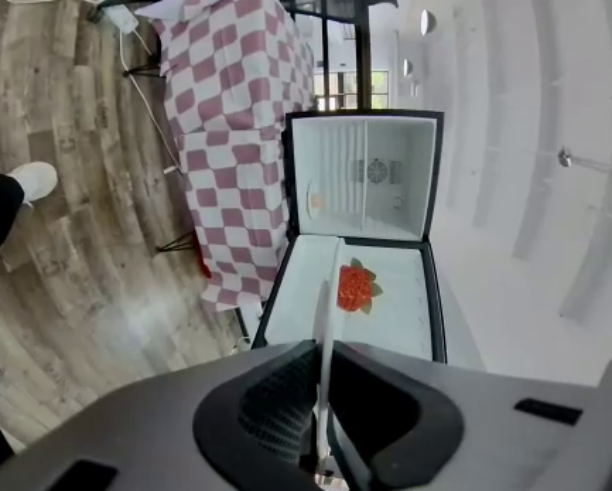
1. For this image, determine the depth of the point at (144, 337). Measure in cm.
About 93.7 cm from the camera.
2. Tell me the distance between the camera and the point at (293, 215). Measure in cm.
Looks like 73.1 cm.
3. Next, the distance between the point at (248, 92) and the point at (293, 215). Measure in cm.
Roughly 40.5 cm.
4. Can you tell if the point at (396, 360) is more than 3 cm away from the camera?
Yes
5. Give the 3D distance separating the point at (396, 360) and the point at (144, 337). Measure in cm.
roughly 130.6 cm
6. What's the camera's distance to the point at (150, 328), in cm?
The depth is 97.6 cm.
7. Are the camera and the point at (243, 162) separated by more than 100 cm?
No
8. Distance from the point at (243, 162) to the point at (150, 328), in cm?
It comes to 102.6 cm.
